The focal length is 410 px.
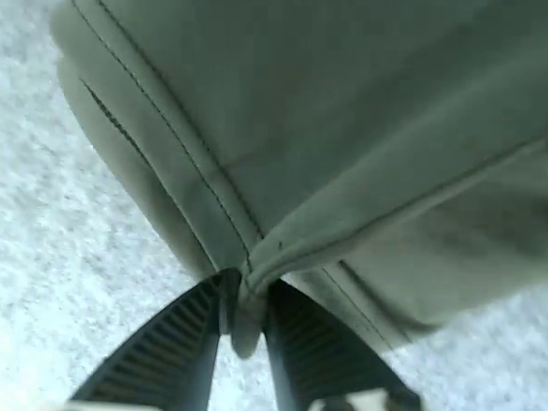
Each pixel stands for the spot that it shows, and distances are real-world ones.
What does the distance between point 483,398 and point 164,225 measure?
0.146 m

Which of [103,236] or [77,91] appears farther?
[103,236]

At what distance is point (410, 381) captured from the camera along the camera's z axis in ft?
0.563

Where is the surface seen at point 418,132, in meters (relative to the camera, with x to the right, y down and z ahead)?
(0.046, -0.023, 0.133)

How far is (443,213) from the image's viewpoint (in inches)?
5.32

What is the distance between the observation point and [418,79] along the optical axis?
13.1 centimetres

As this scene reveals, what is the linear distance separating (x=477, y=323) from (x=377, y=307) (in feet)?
0.134

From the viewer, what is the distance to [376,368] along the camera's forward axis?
0.287 ft

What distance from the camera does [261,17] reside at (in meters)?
0.126

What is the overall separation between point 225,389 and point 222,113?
12.6 centimetres

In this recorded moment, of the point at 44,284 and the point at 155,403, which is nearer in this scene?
the point at 155,403

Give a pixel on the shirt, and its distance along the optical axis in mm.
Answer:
(342, 128), 138 mm

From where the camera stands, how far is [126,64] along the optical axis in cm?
13.7

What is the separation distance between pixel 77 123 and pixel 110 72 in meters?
0.031

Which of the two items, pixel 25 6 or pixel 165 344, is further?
pixel 25 6

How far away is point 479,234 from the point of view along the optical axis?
0.445 ft

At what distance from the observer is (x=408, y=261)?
142 millimetres

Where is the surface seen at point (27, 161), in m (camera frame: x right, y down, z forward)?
(-0.100, -0.018, 0.166)
